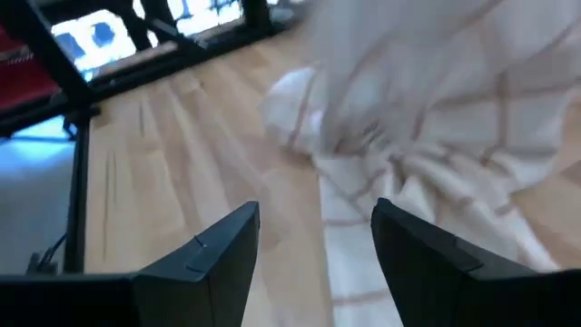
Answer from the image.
What is the depth separation between point x=318, y=232 and point x=26, y=181, the farther of the two? Answer: 13.4 cm.
depth check: the cloth at pixel x=408, y=146 vs point x=225, y=266, which is farther Answer: The cloth at pixel x=408, y=146.
How far into the scene is point x=168, y=47, counting from the camera? Answer: 55.9 cm.
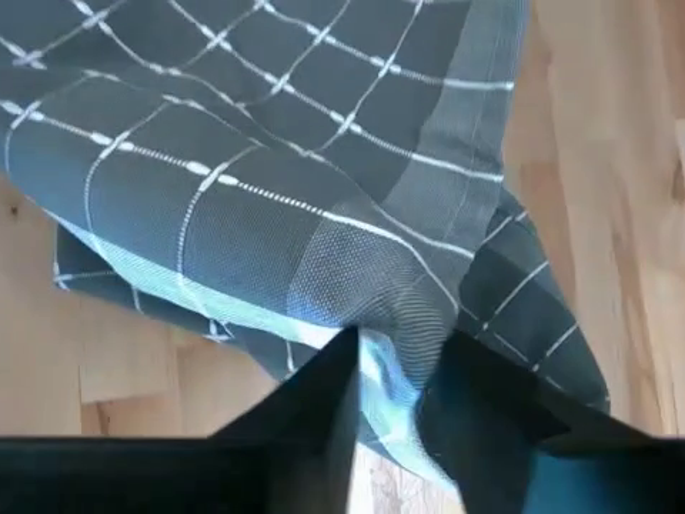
What is the depth separation between point x=391, y=329 and point x=535, y=227, the farther of the two? Answer: 16.1 cm.
depth check: the towel at pixel x=391, y=350 vs point x=183, y=396, which is farther Answer: Point x=183, y=396.
How far into the scene is point x=171, y=329, counting from the camera? Answer: 22.5 cm.
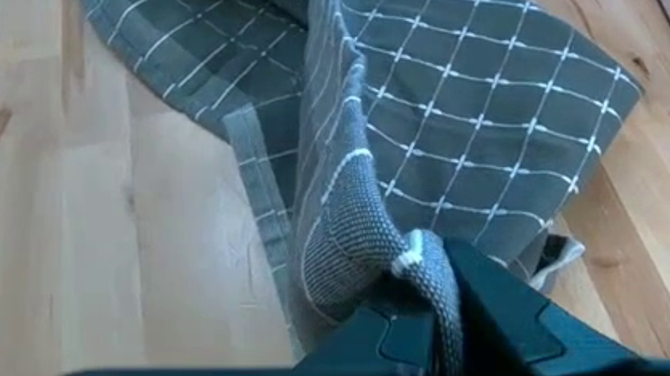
What is the depth separation between the bunched hem at pixel x=410, y=256 and the towel at pixel x=426, y=60, the farther of the two? Answer: 26.9 cm.
How far into the scene is point x=527, y=150, counting from the camera? Answer: 31.5 cm.
